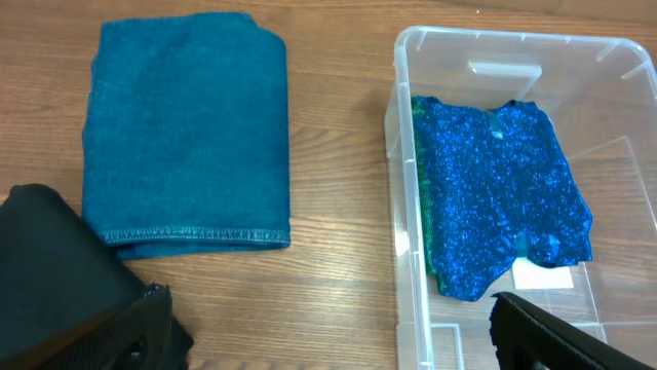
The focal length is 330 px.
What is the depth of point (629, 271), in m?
0.357
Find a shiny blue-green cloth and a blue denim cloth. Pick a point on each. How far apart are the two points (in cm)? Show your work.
Shiny blue-green cloth: pixel (505, 210), depth ≈ 37.4 cm
Blue denim cloth: pixel (186, 133), depth ≈ 36.3 cm
Gap across the image ≈ 36.5 cm
Depth gap = 37.4 - 36.3 = 1.1 cm
Distance = sqrt(gap across the image^2 + depth gap^2) = sqrt(36.5^2 + 1.1^2) = 36.5 cm
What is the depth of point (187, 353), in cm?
34.7
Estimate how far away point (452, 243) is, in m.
0.357
